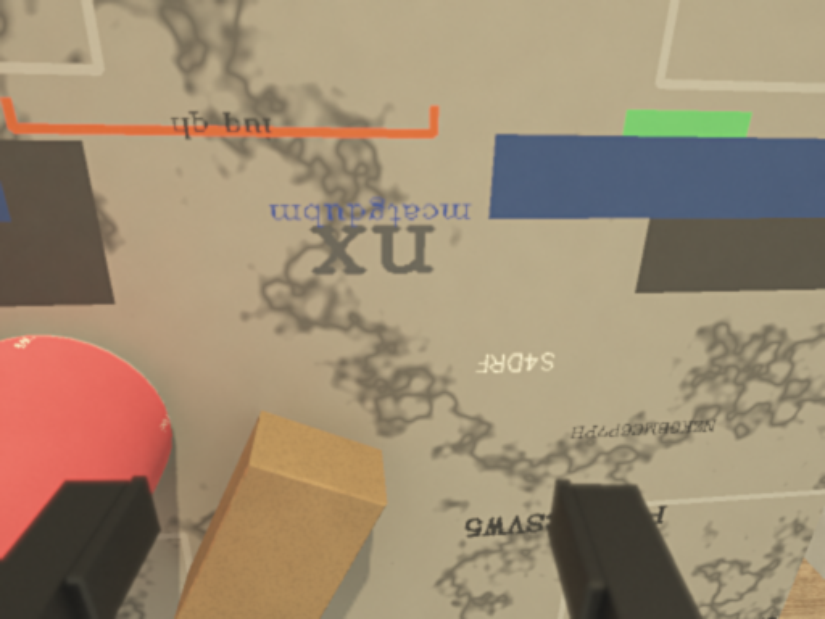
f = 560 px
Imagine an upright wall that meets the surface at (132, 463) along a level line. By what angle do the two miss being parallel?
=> 0 degrees.
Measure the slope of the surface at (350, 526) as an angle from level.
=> 0 degrees.
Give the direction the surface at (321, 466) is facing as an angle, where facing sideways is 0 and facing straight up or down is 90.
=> 0 degrees.
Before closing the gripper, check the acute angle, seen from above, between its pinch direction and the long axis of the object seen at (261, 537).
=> 64 degrees.
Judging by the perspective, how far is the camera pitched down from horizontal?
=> 66 degrees.
